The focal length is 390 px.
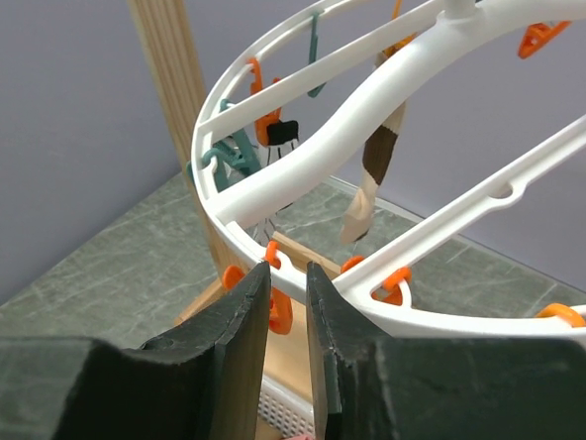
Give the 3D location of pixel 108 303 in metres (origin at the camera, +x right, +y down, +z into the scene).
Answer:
(-0.320, 0.145, 0.677)

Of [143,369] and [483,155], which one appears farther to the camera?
[483,155]

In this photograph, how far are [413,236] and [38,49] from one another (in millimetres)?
700

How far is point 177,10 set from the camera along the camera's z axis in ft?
1.154

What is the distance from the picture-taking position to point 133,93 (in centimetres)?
78.1

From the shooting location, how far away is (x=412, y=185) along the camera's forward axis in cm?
75.6

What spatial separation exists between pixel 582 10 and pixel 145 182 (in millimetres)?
840

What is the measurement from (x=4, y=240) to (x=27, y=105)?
23.9 cm

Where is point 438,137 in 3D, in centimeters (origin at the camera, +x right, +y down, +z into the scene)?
(24.8, -14.1, 66.1)

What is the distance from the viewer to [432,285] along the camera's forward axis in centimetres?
65.7

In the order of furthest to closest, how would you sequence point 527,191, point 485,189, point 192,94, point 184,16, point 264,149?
1. point 527,191
2. point 192,94
3. point 184,16
4. point 264,149
5. point 485,189

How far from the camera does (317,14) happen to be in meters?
0.324

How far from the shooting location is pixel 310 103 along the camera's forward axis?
2.563 ft

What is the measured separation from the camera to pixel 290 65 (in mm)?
725

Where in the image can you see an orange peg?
(279, 310)

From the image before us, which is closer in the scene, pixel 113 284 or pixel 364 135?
pixel 364 135

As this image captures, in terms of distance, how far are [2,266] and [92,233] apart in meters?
0.163

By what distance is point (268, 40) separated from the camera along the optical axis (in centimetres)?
30.9
